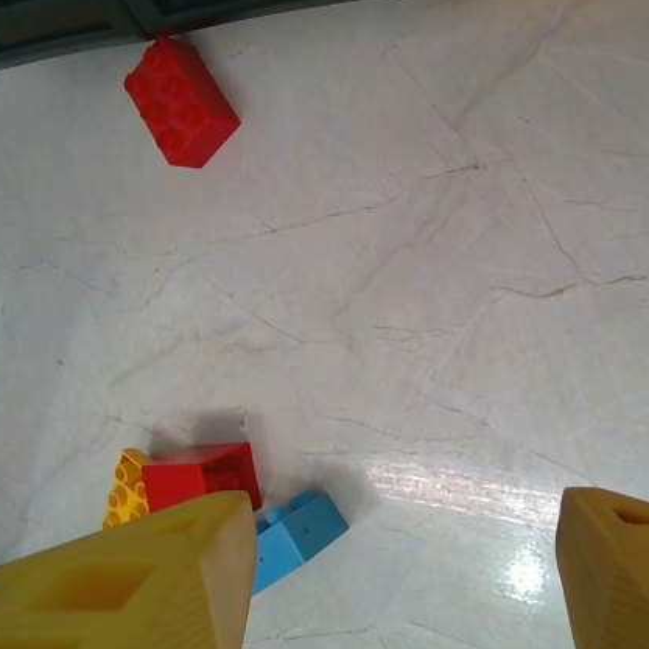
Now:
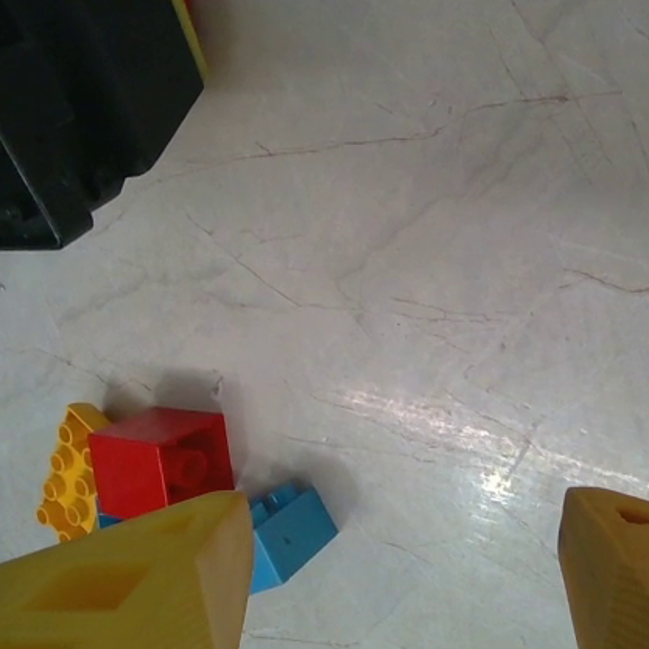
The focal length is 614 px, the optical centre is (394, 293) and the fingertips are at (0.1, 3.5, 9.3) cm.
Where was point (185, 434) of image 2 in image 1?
[220, 456]
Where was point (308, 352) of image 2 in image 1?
[314, 379]
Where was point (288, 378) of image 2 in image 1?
[299, 403]
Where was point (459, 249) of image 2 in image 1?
[418, 283]
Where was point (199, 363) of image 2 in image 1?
[228, 402]
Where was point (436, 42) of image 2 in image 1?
[385, 138]
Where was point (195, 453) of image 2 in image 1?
[228, 474]
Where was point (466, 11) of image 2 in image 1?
[403, 115]
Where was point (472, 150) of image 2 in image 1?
[418, 210]
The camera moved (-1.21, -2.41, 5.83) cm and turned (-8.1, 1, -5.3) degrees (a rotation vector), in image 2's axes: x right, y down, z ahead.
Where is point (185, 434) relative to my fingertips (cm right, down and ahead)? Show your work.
Match in image 1: (220, 456)
Lens distortion: small
Without the rotation = (220, 456) rotated by (8.1, -1, 5.3) degrees = (203, 350)
Disparity in y = 350 − 434 = -84 px
Pixels from centre = 350 − 293 = 57 px
Depth = (focal length × move down − pixels from centre × move ahead) ÷ disparity = (614 × (-2.41) − 57 × 5.83) ÷ (-84) = (-1479.74 − 332.31) ÷ (-84) = -1812.05 ÷ (-84) = 21.6 cm
Right of the camera = (x − centre x) × depth ÷ focal length = (185 − 394) × 21.6 ÷ 614 = -7.4 cm
Down from the camera = (y − centre y) × depth ÷ focal length = (434 − 293) × 21.6 ÷ 614 = 5.0 cm
Offset = (right, down, depth) − fingertips = (-7.4, 5.0, 21.6) − (0.1, 3.5, 9.3) = (-7.5, 1.5, 12.3) cm
Is that point where the fingertips would close? no
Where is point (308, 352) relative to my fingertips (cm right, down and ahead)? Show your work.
Match in image 1: (314, 379)
Lens distortion: small
Without the rotation = (314, 379) rotated by (8.1, -1, 5.3) degrees = (300, 284)
Disparity in y = 284 − 352 = -68 px
Pixels from centre = 284 − 293 = -9 px
Depth = (focal length × move down − pixels from centre × move ahead) ÷ disparity = (614 × (-2.41) − (-9) × 5.83) ÷ (-68) = (-1479.74 − (-52.47)) ÷ (-68) = -1427.27 ÷ (-68) = 21.0 cm
Right of the camera = (x − centre x) × depth ÷ focal length = (308 − 394) × 21.0 ÷ 614 = -2.9 cm
Down from the camera = (y − centre y) × depth ÷ focal length = (352 − 293) × 21.0 ÷ 614 = 2.0 cm
Offset = (right, down, depth) − fingertips = (-2.9, 2.0, 21.0) − (0.1, 3.5, 9.3) = (-3.0, -1.5, 11.7) cm
Is that point where the fingertips would close? no
